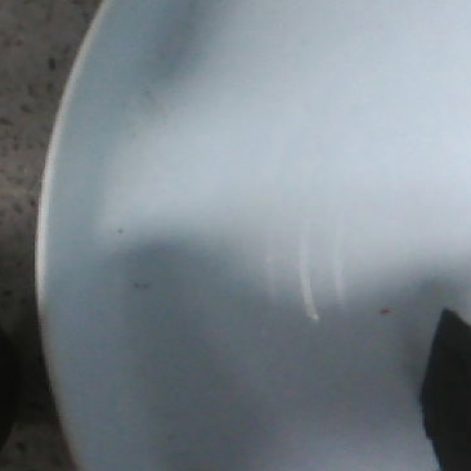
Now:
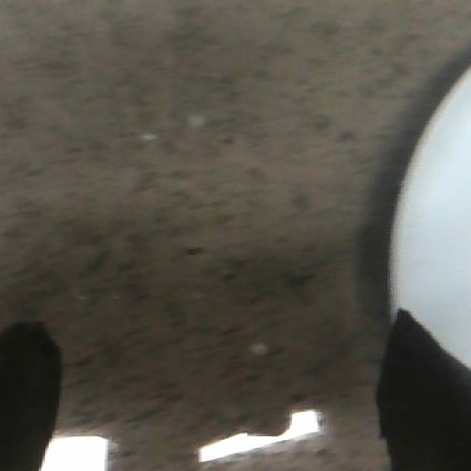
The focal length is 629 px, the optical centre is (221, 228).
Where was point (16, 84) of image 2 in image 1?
out of view
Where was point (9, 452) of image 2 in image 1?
on the gripper
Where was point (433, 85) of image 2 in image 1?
out of view
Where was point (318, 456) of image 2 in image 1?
out of view
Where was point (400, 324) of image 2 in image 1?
on the gripper
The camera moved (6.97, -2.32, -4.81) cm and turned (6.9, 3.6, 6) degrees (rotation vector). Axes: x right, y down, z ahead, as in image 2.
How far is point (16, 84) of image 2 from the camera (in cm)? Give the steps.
Same point in image 1: out of view, so can't triangulate
Estimated depth ≈ 18.2 cm
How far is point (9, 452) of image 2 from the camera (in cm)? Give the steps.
Same point in image 1: it moves with the camera, so can't triangulate
Estimated depth ≈ 10.0 cm
